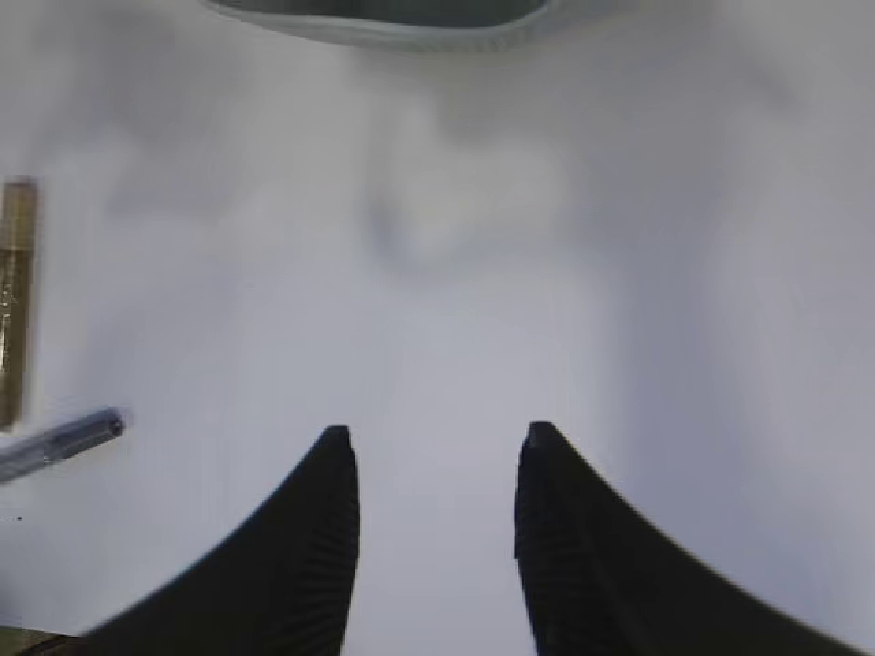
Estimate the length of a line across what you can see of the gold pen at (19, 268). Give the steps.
Real size ≈ 12.8 cm
Endpoints: (19, 178), (19, 421)
Size in pixels = 421 - 178 = 243 px
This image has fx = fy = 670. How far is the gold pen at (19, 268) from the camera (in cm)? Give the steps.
Distance from the camera = focal length × real size / size in pixels = 670 × 12.8 / 243 = 35.3 cm
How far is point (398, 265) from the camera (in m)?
0.318
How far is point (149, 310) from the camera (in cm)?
34.0
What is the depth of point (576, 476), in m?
0.097
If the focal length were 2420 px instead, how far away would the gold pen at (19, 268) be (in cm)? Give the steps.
Distance from the camera = focal length × real size / size in pixels = 2420 × 12.8 / 243 = 127.5 cm
